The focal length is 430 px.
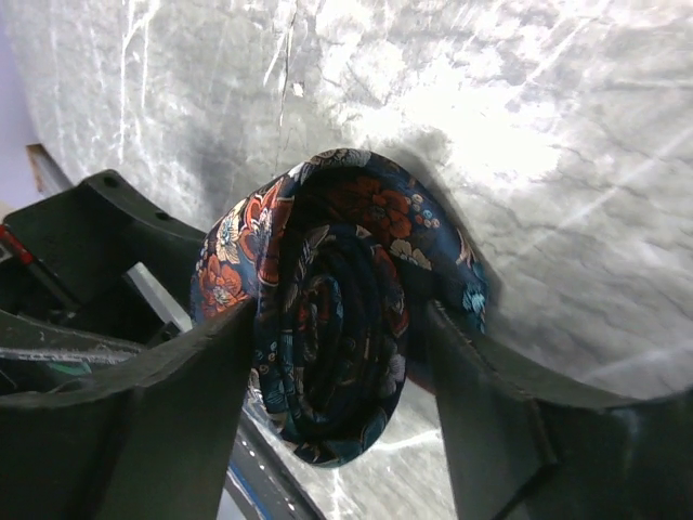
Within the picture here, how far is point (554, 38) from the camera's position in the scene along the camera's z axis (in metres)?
0.099

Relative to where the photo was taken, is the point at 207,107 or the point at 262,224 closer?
the point at 262,224

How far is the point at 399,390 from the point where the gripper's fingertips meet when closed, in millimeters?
37

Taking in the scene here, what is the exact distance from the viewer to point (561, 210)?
110 millimetres

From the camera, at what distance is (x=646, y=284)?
10.1 centimetres

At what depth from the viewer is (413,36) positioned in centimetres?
12.4

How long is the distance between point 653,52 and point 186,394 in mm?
122

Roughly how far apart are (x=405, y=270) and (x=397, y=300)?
0.011m

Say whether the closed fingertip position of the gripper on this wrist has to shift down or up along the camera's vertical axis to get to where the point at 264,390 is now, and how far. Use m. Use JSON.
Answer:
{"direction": "down", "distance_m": 0.020}

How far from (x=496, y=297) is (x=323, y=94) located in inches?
3.75

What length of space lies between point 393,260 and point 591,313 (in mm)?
64

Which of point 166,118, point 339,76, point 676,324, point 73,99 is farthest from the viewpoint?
point 73,99

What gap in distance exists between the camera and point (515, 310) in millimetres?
129

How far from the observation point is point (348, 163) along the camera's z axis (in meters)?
0.125

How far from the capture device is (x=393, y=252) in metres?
0.149

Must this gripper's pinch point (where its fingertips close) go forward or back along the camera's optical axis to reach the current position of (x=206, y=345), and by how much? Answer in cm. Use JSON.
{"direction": "back", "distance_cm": 4.7}

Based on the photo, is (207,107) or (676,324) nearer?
(676,324)

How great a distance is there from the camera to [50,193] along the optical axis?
60.5cm

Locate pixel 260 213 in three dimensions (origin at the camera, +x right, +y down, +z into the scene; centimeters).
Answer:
(-2.6, -1.2, 11.9)

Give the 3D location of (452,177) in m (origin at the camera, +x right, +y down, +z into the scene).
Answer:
(0.030, -0.025, 0.130)

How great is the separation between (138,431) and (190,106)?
0.204m

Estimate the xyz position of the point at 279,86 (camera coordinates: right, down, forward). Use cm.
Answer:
(-3.1, -7.0, 17.3)

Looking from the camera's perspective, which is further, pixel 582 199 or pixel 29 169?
pixel 29 169

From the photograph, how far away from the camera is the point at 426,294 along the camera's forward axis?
14.5 centimetres

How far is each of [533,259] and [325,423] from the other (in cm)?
8.3

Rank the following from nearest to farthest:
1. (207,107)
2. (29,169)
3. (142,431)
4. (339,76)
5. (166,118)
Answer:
1. (142,431)
2. (339,76)
3. (207,107)
4. (166,118)
5. (29,169)

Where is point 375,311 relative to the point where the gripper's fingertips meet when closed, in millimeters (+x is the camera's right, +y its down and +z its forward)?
(13, 0, 1)
